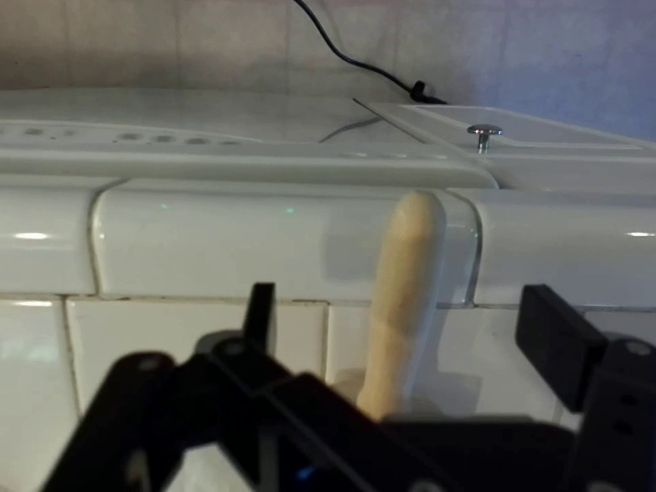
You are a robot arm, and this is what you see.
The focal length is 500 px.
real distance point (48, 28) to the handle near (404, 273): 1142 millimetres
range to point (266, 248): 205 millimetres
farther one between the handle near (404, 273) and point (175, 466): the handle near (404, 273)
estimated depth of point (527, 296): 158 millimetres
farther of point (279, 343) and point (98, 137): point (98, 137)
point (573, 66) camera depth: 1122 millimetres
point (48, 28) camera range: 1024 millimetres
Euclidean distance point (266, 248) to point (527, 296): 100 millimetres
